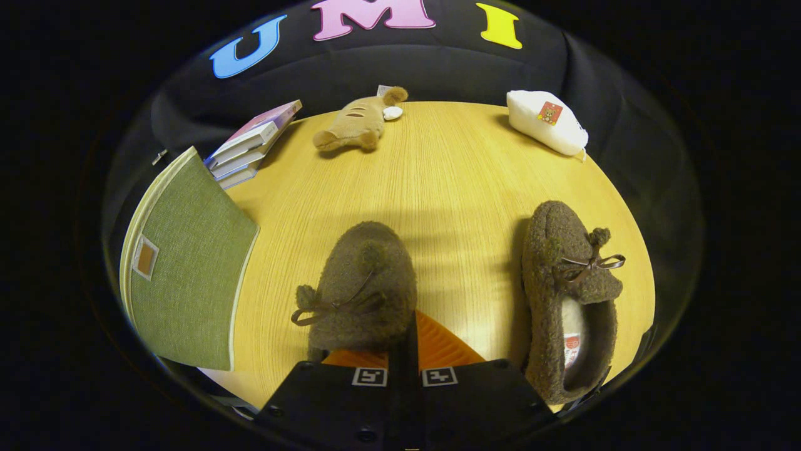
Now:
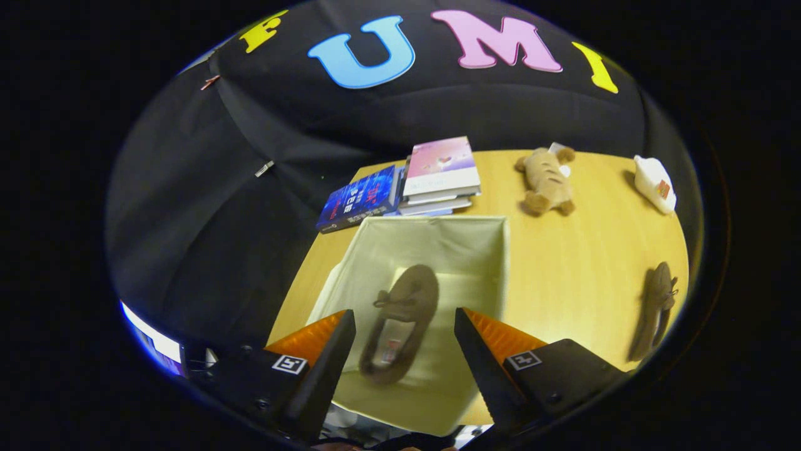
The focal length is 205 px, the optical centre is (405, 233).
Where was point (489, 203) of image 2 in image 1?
[293, 154]
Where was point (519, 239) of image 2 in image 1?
[294, 184]
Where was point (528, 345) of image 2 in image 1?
on the gripper
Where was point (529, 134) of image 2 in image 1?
hidden
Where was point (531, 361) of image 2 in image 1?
on the gripper
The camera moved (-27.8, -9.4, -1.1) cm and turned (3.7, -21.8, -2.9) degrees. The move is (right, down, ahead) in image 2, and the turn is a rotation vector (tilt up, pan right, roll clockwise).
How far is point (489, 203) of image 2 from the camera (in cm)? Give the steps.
Match in image 1: (293, 154)
Lens distortion: too large to triangulate
Depth by eye ≈ 45.4 cm
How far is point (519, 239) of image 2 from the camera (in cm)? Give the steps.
Match in image 1: (294, 184)
Lens distortion: too large to triangulate
Depth by eye ≈ 36.7 cm
